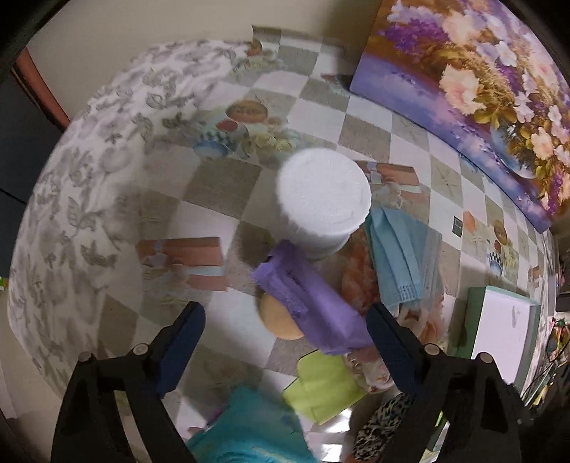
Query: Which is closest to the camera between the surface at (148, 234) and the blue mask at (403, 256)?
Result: Looks like the blue mask at (403, 256).
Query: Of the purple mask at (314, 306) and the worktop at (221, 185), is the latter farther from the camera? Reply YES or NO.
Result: YES
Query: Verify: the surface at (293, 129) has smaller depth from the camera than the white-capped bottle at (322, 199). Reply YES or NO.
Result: NO
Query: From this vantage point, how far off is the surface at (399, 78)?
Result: That's 20.4 centimetres.
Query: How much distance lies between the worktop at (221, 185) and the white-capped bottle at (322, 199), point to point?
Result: I'd say 13.9 centimetres.
